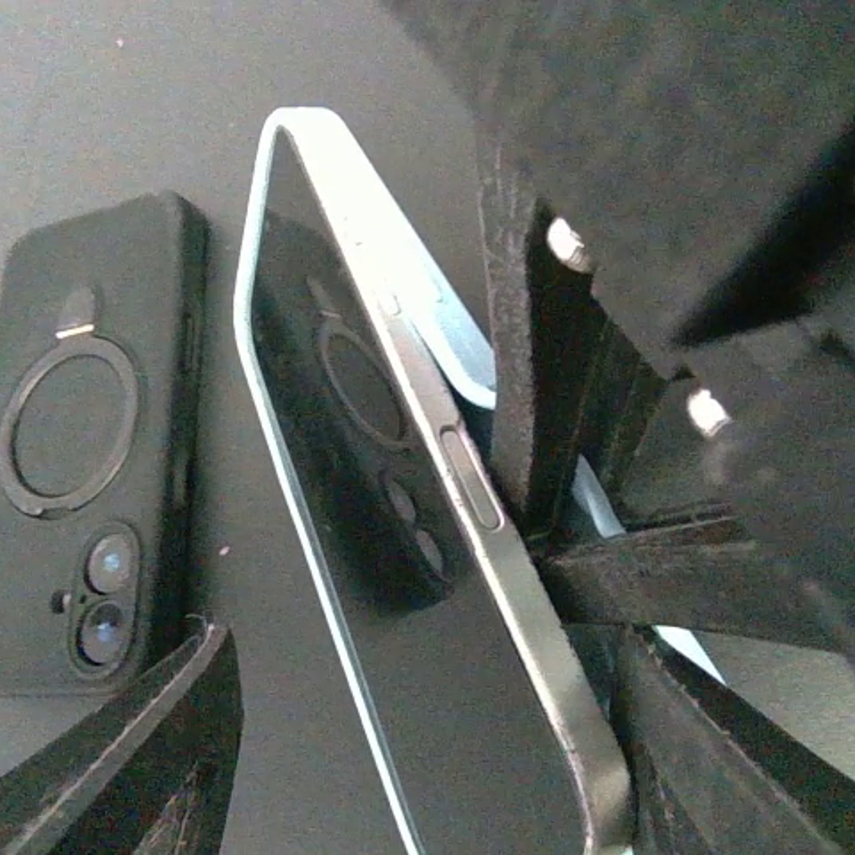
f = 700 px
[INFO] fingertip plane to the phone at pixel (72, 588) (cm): 8
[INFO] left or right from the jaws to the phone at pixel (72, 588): left
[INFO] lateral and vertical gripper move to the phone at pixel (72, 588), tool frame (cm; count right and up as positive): [-10, -5]
